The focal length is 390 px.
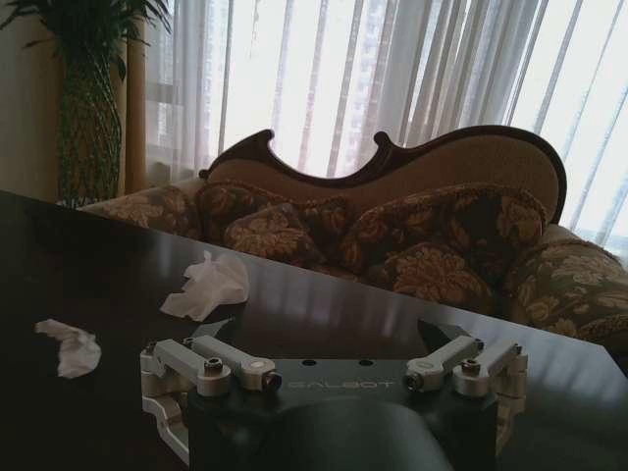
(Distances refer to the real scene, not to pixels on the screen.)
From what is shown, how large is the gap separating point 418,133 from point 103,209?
170.4 centimetres

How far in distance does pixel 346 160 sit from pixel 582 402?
2.06 metres

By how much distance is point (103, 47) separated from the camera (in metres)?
1.84

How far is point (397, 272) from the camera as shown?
1.38 m

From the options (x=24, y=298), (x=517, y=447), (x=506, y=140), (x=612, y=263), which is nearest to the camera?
(x=517, y=447)

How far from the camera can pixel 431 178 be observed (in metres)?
1.64

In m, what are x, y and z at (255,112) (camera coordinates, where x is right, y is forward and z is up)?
(-0.336, 2.421, 0.792)

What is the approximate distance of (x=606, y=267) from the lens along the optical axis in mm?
1130

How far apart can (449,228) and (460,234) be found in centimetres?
4.5

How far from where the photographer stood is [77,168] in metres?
2.02

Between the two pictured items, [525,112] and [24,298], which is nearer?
[24,298]

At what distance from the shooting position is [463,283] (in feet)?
4.30

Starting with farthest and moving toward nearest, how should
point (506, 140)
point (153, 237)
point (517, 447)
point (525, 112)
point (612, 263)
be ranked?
point (525, 112) → point (506, 140) → point (612, 263) → point (153, 237) → point (517, 447)

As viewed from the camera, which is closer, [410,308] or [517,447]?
[517,447]

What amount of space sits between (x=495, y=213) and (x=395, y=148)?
0.53 meters

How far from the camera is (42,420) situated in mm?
299

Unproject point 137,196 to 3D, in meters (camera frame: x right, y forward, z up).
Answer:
(-0.681, 1.526, 0.164)

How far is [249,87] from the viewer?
7.822 ft

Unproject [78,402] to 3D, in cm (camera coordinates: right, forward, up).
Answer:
(-19.4, 31.9, -13.9)

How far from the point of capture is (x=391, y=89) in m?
2.19

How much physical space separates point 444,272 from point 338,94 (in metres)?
1.37

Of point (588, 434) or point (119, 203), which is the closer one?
point (588, 434)

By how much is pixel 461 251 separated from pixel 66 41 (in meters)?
2.00
